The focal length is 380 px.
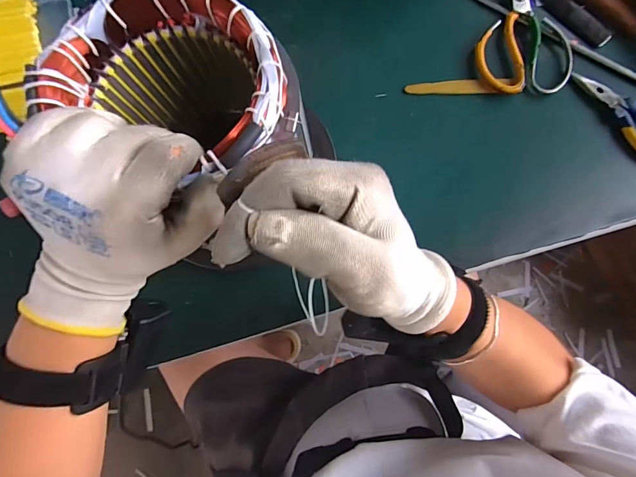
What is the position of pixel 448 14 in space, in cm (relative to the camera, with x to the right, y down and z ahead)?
(15.4, -26.3, 41.6)

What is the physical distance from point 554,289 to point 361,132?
1037 millimetres

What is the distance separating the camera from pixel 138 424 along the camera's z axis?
1119mm

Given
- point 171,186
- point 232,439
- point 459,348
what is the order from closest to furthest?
point 171,186, point 459,348, point 232,439

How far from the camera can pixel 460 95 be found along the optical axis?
39.8cm

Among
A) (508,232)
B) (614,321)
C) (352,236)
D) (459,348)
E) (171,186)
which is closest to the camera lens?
(352,236)

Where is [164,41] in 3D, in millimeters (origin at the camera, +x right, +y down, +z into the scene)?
(-105, -139, 277)

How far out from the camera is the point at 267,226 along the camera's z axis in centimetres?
15.7

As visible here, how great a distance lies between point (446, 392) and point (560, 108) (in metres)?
0.344

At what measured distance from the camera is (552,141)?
0.385 m

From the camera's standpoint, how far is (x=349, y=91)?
41.2 centimetres

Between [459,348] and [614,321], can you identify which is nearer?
[459,348]

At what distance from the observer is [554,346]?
0.283 metres

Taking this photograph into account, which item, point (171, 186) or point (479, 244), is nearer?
point (171, 186)

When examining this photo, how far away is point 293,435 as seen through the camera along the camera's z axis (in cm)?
47.8

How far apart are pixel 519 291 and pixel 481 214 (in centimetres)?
85.9

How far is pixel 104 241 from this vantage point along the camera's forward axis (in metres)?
0.208

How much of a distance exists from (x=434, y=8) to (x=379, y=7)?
0.215ft

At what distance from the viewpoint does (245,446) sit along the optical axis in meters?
0.522

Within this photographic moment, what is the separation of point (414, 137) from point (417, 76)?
2.77 inches

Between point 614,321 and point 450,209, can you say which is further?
point 614,321

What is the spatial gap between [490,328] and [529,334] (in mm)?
56

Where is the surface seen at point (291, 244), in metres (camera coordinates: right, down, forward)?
(-0.010, 0.002, 0.157)
